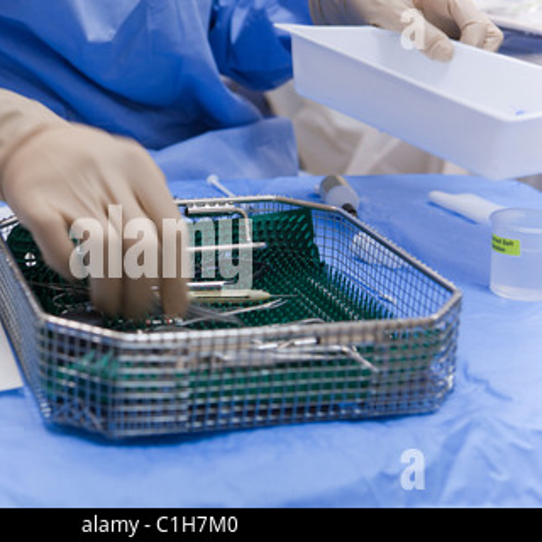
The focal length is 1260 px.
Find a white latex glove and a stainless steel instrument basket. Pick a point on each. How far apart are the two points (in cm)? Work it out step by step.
White latex glove: pixel (68, 190), depth ≈ 84.3 cm
Stainless steel instrument basket: pixel (263, 359), depth ≈ 77.9 cm
Gap across the image ≈ 16.6 cm
Depth gap = 84.3 − 77.9 = 6.4 cm
Distance = √(gap across the image² + depth gap²) = √(16.6² + 6.4²) = 17.8 cm
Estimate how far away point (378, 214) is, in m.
1.21
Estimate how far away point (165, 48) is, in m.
1.30
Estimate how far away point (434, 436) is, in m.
0.81
